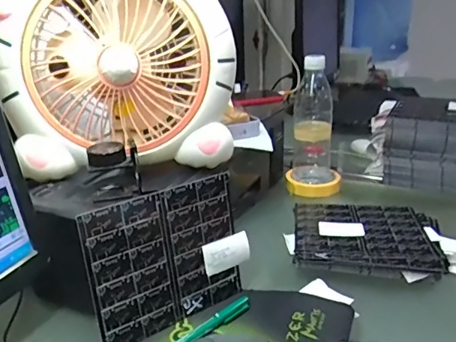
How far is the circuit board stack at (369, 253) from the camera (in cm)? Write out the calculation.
Endpoints: (294, 250), (447, 256)
Physical size ≈ 20.5 cm
Apparent size = √((447 − 294)² + (256 − 250)²) = 153 px
Focal length ≈ 460 px
Depth = focal length × physical size / apparent size = 460 × 20.5 / 153 = 61.6 cm
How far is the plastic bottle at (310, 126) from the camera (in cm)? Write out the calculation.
Endpoints: (313, 54), (313, 183)
Physical size ≈ 22.6 cm
Apparent size = 183 − 54 = 129 px
Depth = focal length × physical size / apparent size = 460 × 22.6 / 129 = 80.6 cm
